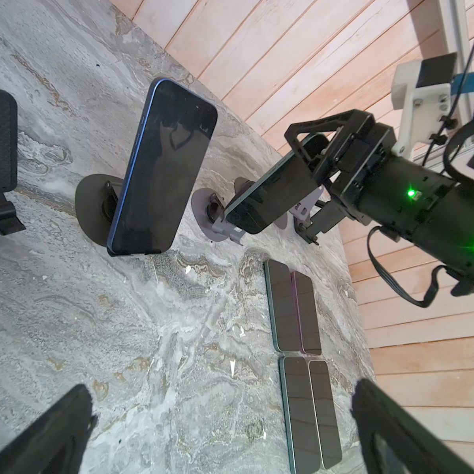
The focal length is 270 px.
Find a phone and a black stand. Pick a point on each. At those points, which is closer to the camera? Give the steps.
Phone: pixel (177, 122), depth ≈ 21.7 cm
Black stand: pixel (96, 201), depth ≈ 27.4 cm
Comparison: 21.7 < 27.4
Closer to the camera: phone
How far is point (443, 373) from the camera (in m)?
0.63
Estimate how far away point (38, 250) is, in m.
0.22
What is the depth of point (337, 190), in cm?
21.7
